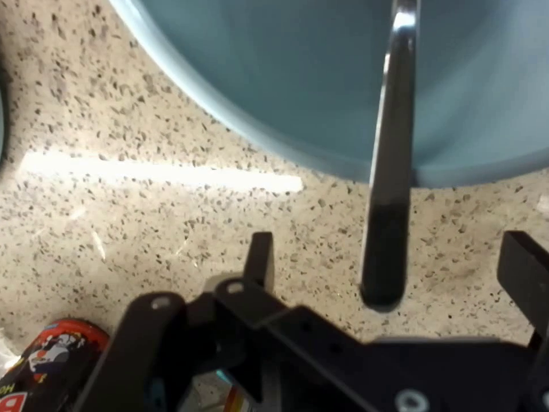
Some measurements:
Question: Is the light blue bowl located at x=286, y=86 further away from the camera than the metal spoon located at x=394, y=142?
Answer: yes

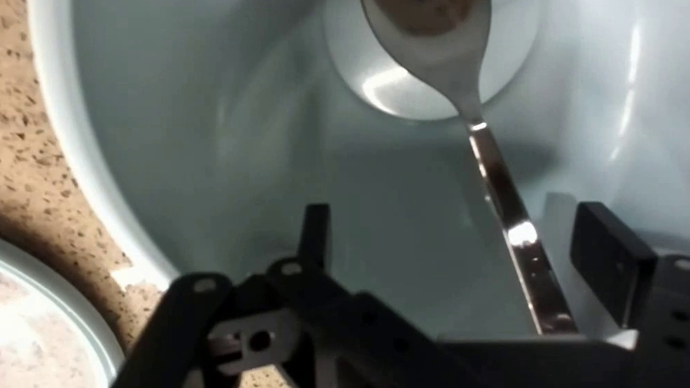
Question: Is the wide light blue bowl located at x=208, y=101 further away from the camera than the spot at x=301, y=334?
Answer: yes

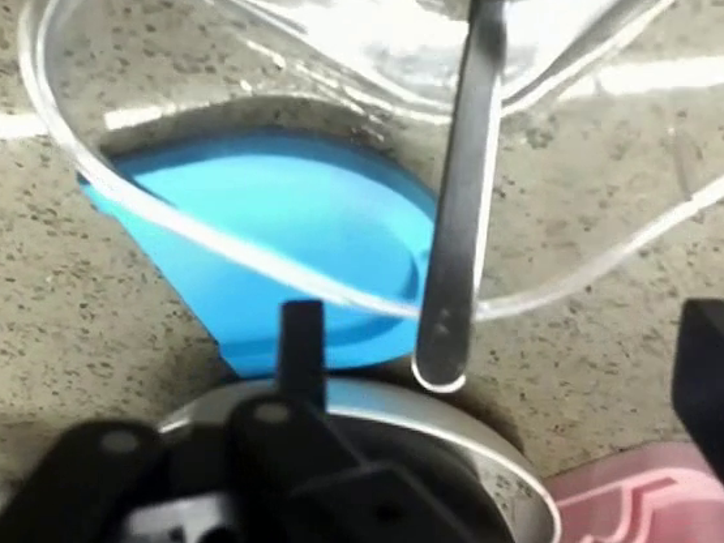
Question: Is the spot at x=382, y=286 further away from the camera than the spot at x=131, y=450?
Answer: yes

